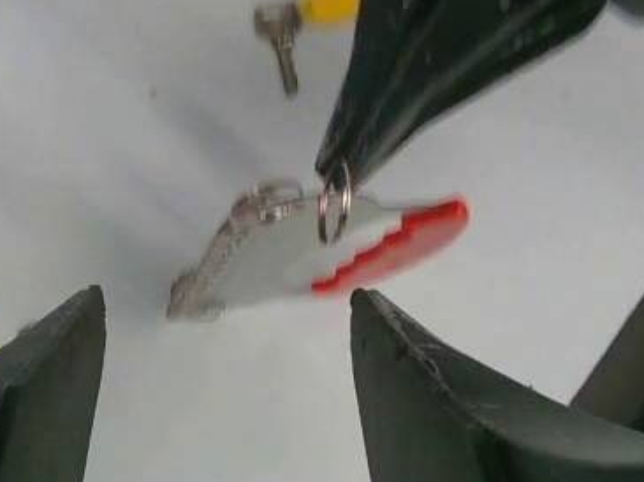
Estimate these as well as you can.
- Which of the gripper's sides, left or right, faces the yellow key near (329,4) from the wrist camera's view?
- Right
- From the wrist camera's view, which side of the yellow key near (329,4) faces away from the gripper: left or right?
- Right
